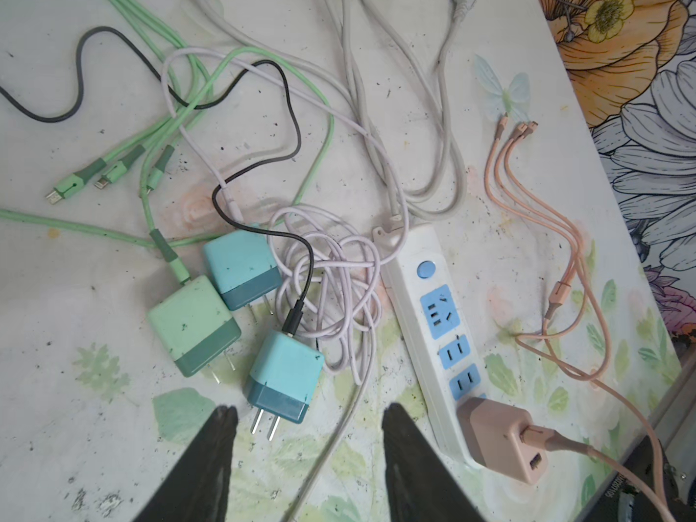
Relative to my fingers, the teal charger located at (245, 271) is on my left.
Compared with the jaws, the white power strip located at (447, 363) is off to the right.
The gripper's remaining advance to be level with the teal charger located at (245, 271) is 12.4 cm.
